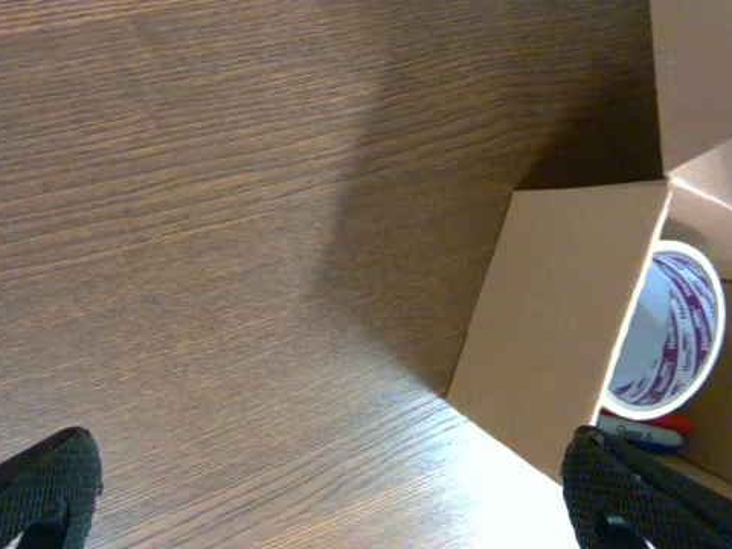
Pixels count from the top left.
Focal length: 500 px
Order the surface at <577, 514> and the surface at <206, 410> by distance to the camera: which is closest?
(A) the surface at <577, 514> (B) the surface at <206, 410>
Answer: (A) the surface at <577, 514>
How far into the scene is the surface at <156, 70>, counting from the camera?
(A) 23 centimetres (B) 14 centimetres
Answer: (A) 23 centimetres
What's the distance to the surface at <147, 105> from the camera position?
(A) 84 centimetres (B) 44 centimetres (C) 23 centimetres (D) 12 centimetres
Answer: (C) 23 centimetres
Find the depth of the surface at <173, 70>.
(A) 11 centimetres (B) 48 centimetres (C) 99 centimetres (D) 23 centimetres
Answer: (D) 23 centimetres
